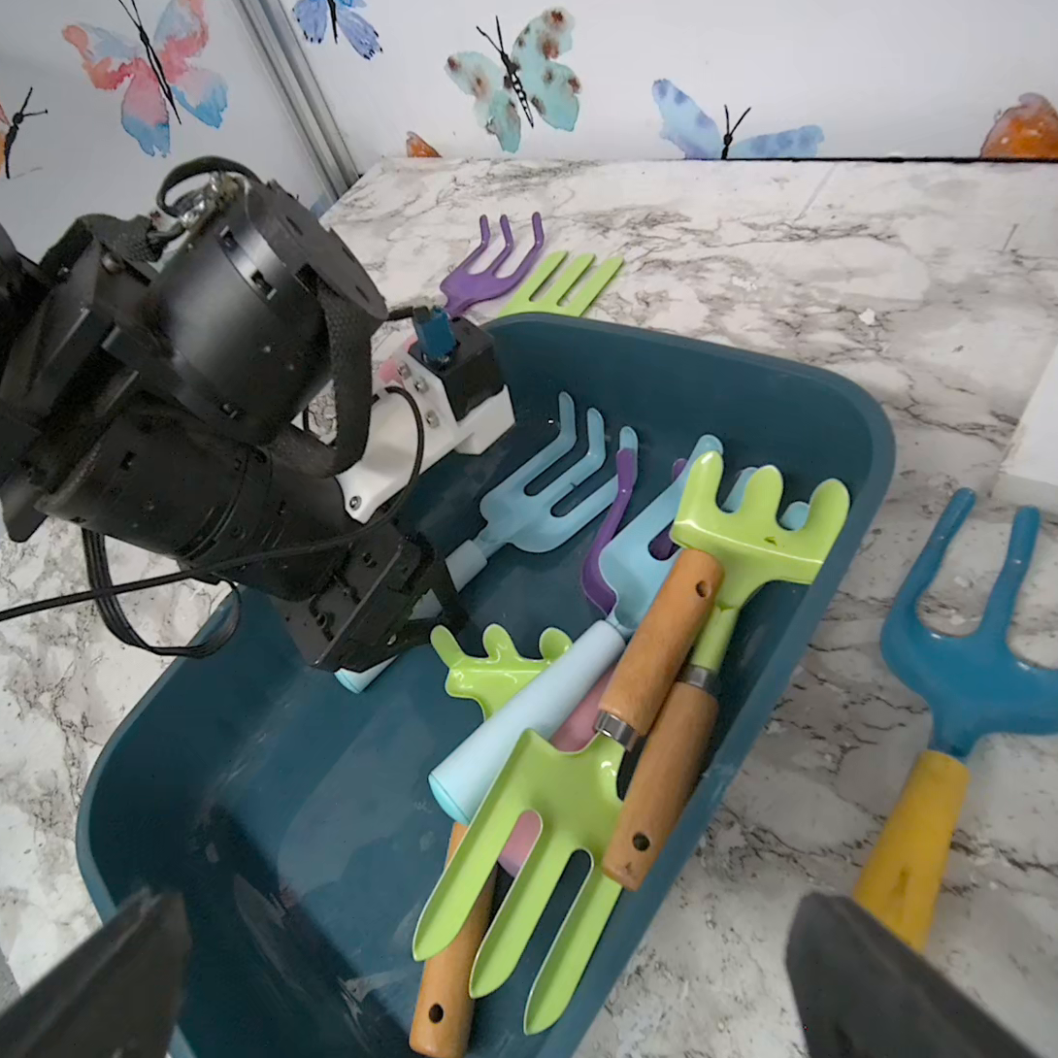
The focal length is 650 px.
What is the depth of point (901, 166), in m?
0.441
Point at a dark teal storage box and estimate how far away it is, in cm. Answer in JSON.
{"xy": [254, 798], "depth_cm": 35.2}
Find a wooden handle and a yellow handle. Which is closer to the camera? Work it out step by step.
Wooden handle: pixel (669, 765), depth ≈ 25.8 cm
Yellow handle: pixel (902, 878), depth ≈ 22.2 cm
Depths: 22.2 < 25.8
Closer to the camera: yellow handle
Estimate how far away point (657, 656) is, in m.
0.270
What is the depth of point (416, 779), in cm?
32.4
